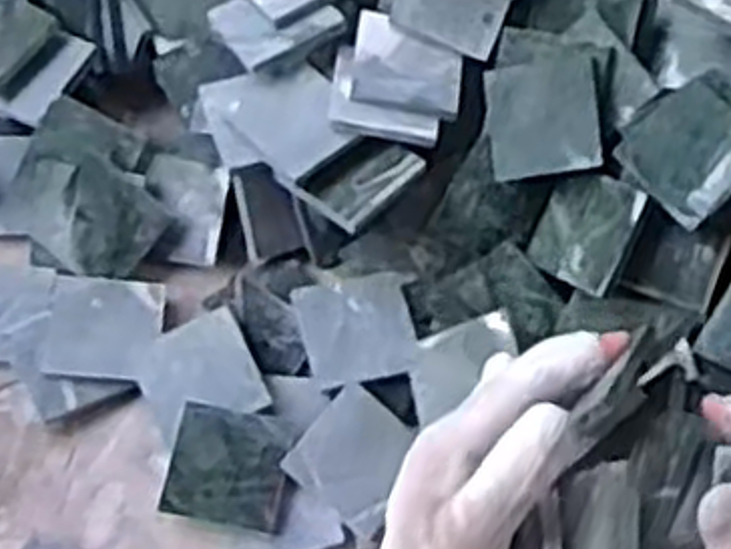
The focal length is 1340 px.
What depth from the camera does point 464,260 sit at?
0.61 m

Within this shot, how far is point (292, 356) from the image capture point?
0.60m

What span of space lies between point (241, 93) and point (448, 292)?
131 mm

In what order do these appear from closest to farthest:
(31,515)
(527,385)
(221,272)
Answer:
(527,385)
(31,515)
(221,272)

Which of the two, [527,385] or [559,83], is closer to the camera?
[527,385]

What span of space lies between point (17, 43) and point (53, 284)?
12.2cm

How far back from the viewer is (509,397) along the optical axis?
47.1 cm

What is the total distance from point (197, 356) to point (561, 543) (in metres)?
0.20

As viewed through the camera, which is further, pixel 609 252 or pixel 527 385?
pixel 609 252

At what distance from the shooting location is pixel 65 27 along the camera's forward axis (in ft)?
2.17

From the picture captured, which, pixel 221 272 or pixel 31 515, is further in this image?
pixel 221 272

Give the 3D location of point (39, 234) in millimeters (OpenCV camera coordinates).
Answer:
(-151, -18, 630)

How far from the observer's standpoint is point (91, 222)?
2.041 ft

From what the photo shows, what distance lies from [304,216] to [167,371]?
0.330ft

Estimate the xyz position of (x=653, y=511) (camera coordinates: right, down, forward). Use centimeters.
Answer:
(9.8, 8.1, 44.8)

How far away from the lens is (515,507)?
1.443 feet

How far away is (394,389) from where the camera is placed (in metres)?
0.58

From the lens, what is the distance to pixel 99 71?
67.2 cm

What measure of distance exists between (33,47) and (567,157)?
26.3cm

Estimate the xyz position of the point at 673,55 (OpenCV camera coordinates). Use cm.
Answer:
(13.9, -9.9, 60.1)

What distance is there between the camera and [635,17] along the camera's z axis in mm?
600

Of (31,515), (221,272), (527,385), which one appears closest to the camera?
(527,385)

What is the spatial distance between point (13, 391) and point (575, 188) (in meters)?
0.27
